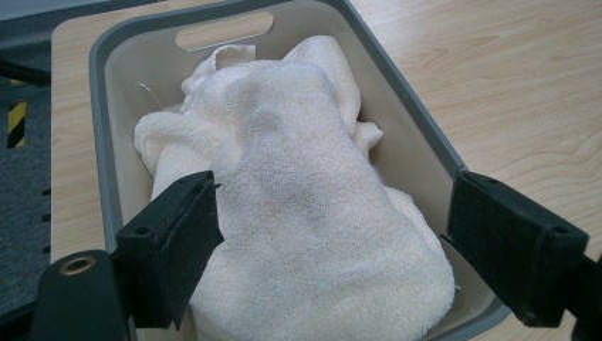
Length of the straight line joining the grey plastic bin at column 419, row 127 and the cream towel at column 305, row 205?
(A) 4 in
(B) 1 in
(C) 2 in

A

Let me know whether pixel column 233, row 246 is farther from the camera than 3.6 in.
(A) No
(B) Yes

B

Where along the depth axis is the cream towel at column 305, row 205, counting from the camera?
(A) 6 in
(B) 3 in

A

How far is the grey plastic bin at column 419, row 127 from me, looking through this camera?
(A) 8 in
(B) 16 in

A

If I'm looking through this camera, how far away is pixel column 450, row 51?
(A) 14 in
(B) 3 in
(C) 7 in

A

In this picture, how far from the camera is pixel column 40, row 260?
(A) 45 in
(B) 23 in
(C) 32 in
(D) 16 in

C

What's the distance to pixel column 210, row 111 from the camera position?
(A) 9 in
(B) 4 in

A

